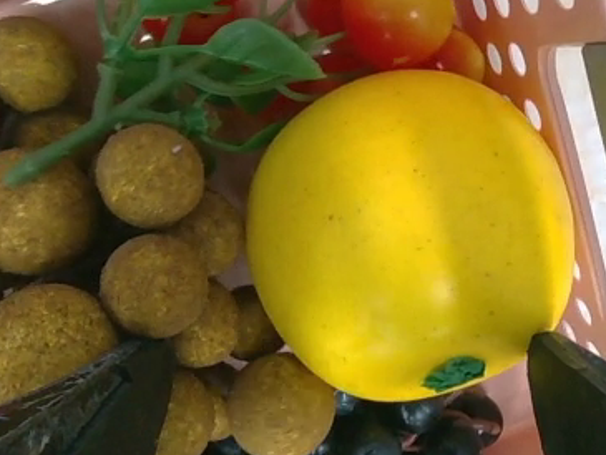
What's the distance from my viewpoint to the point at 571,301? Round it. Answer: That's 19 centimeters.
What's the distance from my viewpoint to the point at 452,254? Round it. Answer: That's 13 centimeters.
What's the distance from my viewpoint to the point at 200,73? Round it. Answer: That's 14 centimeters.
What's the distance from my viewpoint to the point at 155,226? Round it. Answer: That's 15 centimeters.
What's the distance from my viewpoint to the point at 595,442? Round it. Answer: That's 10 centimeters.
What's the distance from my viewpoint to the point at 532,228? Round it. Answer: That's 13 centimeters.
